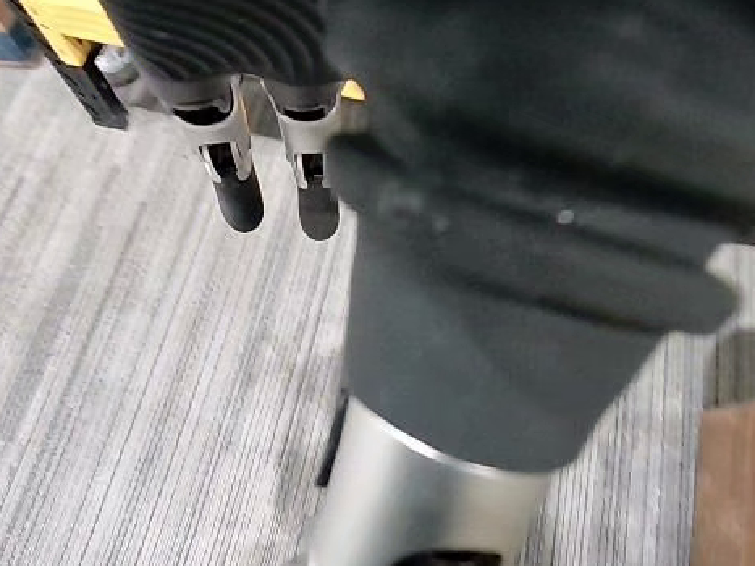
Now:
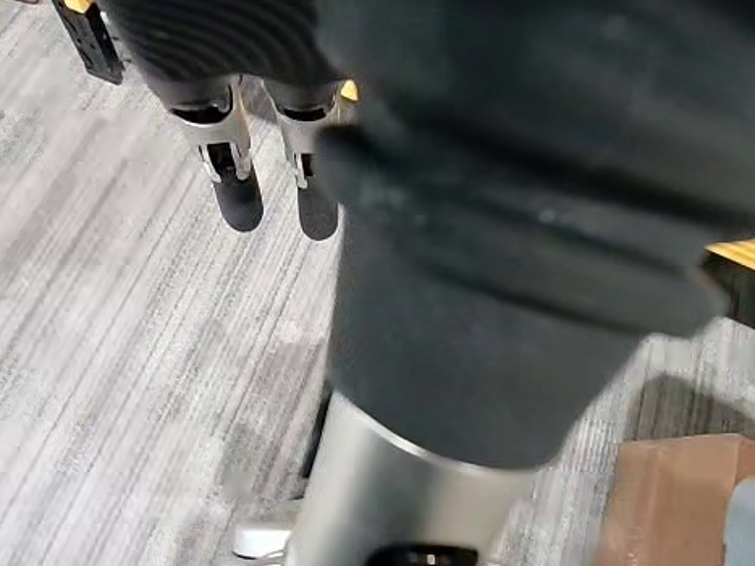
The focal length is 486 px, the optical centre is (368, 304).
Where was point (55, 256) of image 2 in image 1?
[91, 307]
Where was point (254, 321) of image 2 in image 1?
[292, 340]
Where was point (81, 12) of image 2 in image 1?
[78, 65]
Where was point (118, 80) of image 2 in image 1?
[125, 125]
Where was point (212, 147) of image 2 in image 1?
on the gripper
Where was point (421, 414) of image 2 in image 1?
moved
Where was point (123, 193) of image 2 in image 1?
[146, 234]
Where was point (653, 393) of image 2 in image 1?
[729, 352]
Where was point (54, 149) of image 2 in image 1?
[74, 204]
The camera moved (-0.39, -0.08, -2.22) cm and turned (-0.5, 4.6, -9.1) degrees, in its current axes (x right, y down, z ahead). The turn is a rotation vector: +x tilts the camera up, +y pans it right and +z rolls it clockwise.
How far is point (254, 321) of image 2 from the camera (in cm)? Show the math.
Same point in image 1: (292, 340)
Lens distortion: small
Without the rotation = (292, 340) rotated by (0.5, -4.6, 9.1) degrees = (247, 321)
Shift in x = 247 − 254 = -7 px, too small to triangulate
Depth by eye ≈ 59.6 cm
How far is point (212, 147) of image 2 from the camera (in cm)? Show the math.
Same point in image 1: it moves with the camera, so can't triangulate
Depth by eye ≈ 14.3 cm
